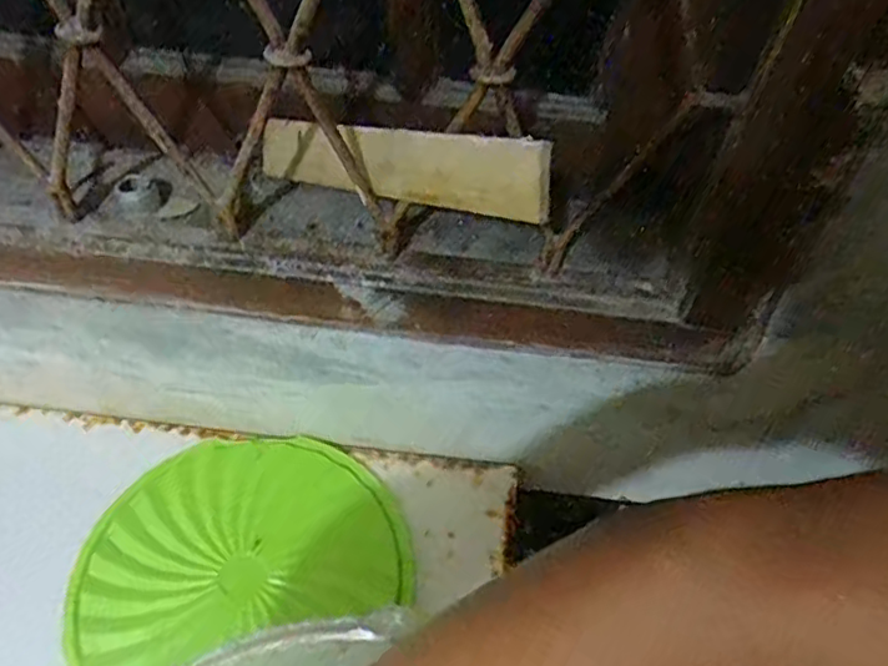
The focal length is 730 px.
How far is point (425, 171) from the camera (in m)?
0.43
